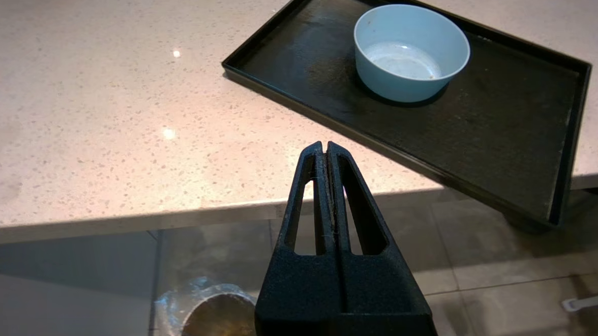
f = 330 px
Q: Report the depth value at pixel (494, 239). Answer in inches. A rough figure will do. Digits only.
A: 47
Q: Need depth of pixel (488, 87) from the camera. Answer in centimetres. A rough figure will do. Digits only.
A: 39
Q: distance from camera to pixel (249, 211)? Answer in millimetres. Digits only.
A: 309
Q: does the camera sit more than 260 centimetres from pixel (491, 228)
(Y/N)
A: N
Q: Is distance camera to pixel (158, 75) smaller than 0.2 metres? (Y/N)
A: N
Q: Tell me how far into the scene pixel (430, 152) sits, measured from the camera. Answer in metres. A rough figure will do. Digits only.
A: 0.34
